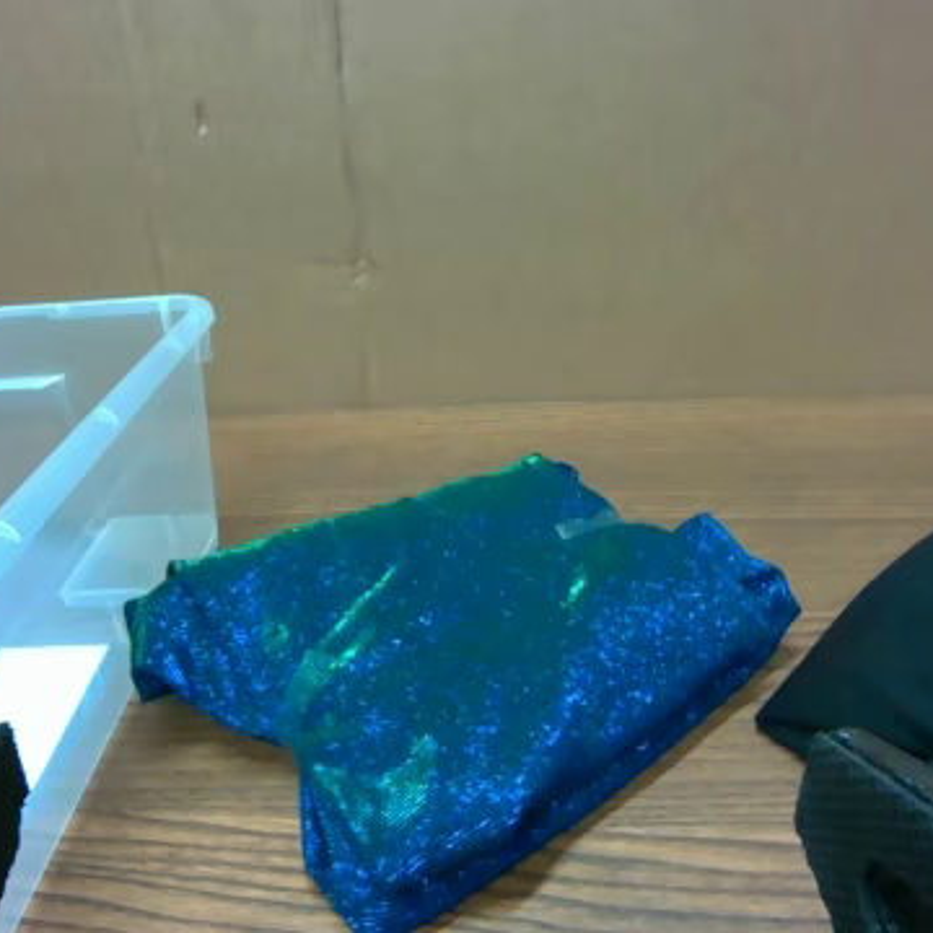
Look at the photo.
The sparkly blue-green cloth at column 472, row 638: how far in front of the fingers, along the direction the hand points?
20.2 centimetres.
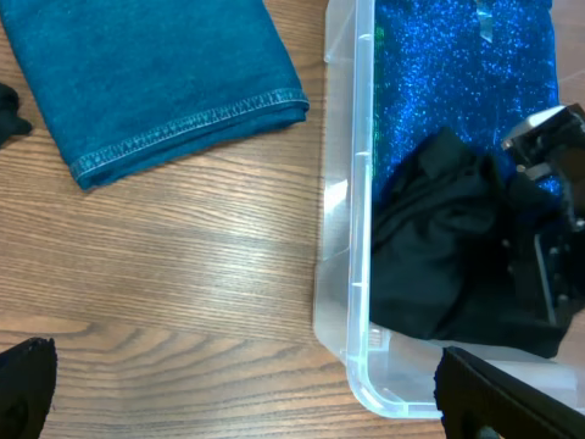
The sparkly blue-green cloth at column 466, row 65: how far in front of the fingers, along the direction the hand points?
33.8 centimetres.
